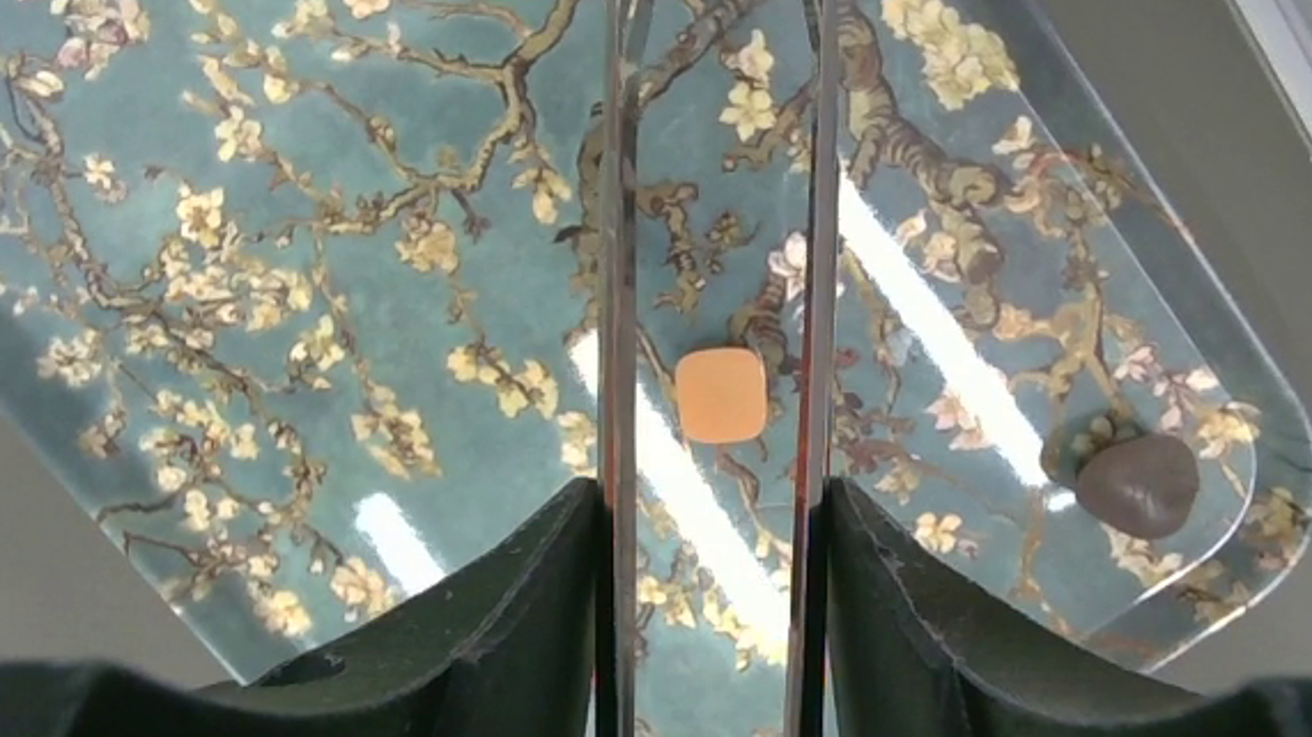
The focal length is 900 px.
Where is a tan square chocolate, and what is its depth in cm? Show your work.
Position in the image: (722, 393)
Edge pixels: (721, 347), (721, 444)
Size in the image = 444 − 347 = 97 px
Physical size ≈ 2.8 cm
Depth = focal length × physical size / size in the image = 900 × 2.8 / 97 = 26.0 cm
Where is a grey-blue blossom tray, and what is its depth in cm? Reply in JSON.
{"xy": [276, 276], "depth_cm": 26.9}
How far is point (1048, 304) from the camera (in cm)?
26.3
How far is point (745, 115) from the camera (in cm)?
25.5
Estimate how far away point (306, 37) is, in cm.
25.7
